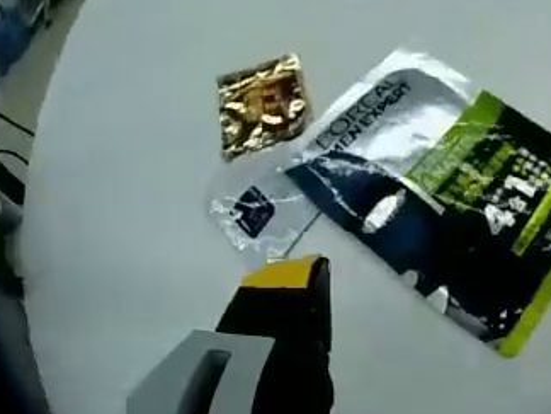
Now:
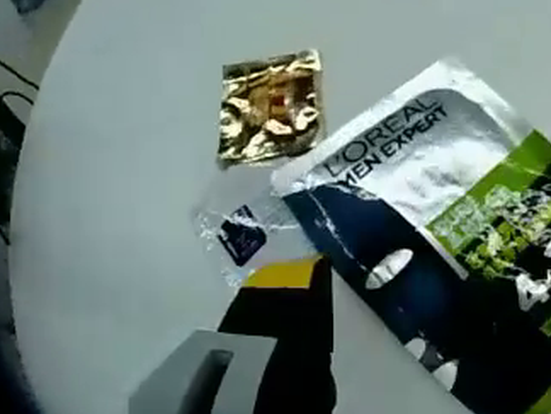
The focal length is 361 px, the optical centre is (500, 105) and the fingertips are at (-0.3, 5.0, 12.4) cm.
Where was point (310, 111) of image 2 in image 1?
[298, 102]
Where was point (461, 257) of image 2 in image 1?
[436, 197]
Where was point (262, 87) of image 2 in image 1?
[254, 90]
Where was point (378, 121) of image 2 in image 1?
[355, 101]
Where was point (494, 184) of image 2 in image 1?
[455, 137]
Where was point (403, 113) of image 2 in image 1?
[375, 91]
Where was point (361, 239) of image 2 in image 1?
[354, 195]
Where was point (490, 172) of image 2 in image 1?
[452, 128]
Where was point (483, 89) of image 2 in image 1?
[438, 65]
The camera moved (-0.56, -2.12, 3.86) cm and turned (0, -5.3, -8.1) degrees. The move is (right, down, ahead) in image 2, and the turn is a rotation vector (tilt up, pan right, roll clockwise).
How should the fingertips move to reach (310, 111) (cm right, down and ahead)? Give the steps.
In image 1: (298, 102)
Lens distortion: too large to triangulate
Estimated depth ≈ 16.7 cm
Right of the camera ≈ -9.8 cm
Down from the camera ≈ 0.3 cm
Offset = (right, down, depth) - fingertips = (-9.8, 0.3, 16.7) - (-0.3, 5.0, 12.4) = (-9.5, -4.7, 4.3) cm
Would closing now pinch that exact spot? no
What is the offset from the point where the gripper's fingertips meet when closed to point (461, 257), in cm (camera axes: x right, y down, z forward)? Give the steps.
In image 1: (436, 197)
Lens distortion: too large to triangulate
Estimated depth ≈ 14.2 cm
Right of the camera ≈ -1.7 cm
Down from the camera ≈ 6.4 cm
Offset = (right, down, depth) - fingertips = (-1.7, 6.4, 14.2) - (-0.3, 5.0, 12.4) = (-1.4, 1.4, 1.8) cm
Would closing now pinch that exact spot? no
